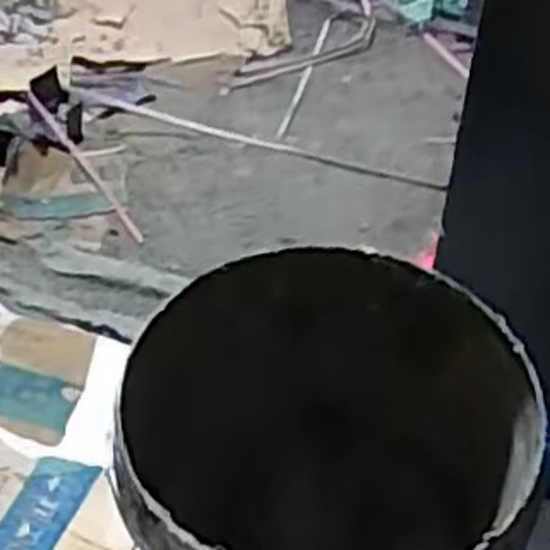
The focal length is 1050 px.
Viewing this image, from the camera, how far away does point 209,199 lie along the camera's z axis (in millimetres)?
1434

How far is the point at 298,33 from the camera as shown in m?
1.665

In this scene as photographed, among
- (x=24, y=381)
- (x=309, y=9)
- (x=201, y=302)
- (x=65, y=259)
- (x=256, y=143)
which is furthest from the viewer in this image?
(x=309, y=9)

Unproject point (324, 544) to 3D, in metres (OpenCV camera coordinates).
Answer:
(0.044, 0.239, 0.922)

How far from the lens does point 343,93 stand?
155.0 centimetres

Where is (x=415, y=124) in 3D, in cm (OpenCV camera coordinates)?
(19.8, -21.3, 153.6)

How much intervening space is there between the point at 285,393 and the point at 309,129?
2.343 ft

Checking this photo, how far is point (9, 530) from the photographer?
1078 millimetres

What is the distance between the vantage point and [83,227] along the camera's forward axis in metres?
1.377

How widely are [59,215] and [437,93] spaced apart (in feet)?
1.927

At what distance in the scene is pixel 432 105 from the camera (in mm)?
1577

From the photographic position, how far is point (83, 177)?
4.732 feet

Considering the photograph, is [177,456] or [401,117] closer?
[177,456]

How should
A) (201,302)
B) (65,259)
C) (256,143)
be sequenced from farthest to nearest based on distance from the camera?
(256,143), (65,259), (201,302)

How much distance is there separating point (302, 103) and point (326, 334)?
2.599 feet

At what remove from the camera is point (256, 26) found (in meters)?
1.627

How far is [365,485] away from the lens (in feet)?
2.962

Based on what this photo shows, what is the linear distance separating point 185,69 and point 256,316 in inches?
36.71

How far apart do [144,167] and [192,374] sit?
658 mm

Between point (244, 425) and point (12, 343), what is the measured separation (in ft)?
1.447

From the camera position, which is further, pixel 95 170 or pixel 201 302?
pixel 95 170

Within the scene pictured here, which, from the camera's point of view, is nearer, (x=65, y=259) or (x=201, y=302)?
(x=201, y=302)

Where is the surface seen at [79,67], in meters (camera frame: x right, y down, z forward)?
(-0.306, -0.323, 1.642)
